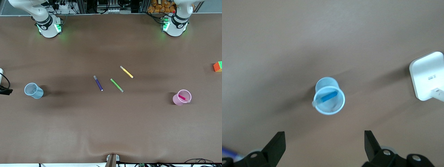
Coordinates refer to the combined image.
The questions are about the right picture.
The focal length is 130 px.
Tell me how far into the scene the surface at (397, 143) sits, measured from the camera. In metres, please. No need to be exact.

Close to 0.59 metres.

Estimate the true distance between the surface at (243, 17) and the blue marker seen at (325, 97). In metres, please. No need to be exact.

Roughly 0.34 metres in a straight line.

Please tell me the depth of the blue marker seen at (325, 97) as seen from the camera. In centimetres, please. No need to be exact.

The blue marker seen at (325, 97) sits about 45 centimetres away.

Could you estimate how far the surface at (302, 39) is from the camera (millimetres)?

It's about 416 millimetres away.

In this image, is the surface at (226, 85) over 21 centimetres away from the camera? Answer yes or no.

Yes

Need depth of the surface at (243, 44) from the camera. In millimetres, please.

Roughly 403 millimetres.

